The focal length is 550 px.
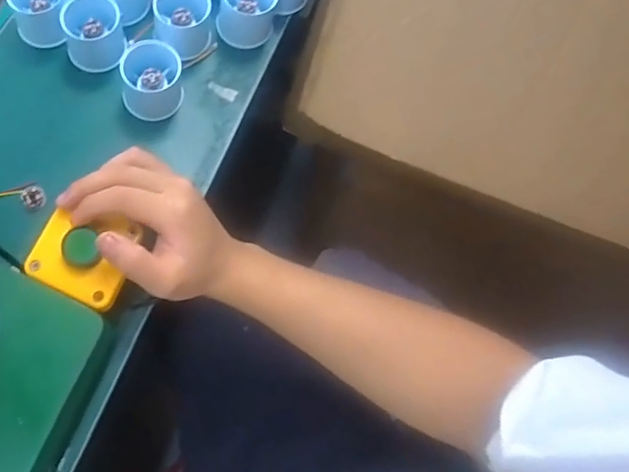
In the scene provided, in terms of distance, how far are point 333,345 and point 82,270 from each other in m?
0.196

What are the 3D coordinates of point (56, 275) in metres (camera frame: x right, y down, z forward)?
(-0.181, 0.029, 0.361)

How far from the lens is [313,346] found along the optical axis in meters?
0.443

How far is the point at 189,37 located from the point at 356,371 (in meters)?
0.322

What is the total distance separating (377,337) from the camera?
431 mm

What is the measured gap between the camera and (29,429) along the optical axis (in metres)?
0.332

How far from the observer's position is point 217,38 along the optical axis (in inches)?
19.95

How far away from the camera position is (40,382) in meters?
0.341

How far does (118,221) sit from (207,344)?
23.7 centimetres

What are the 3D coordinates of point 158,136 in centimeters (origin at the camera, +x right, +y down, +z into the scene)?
(-14.2, -9.0, 47.0)

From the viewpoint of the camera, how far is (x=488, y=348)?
1.431 ft

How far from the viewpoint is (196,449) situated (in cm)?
58.1

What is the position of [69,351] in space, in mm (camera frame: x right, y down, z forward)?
(-163, 76, 351)

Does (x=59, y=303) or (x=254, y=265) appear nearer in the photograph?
(x=59, y=303)

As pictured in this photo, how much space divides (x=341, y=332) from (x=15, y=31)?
400 millimetres

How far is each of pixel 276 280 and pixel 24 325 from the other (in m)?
0.185

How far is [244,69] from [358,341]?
0.262 meters

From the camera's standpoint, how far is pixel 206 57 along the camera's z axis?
504mm

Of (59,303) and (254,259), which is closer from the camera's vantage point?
(59,303)

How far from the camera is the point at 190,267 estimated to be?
386mm
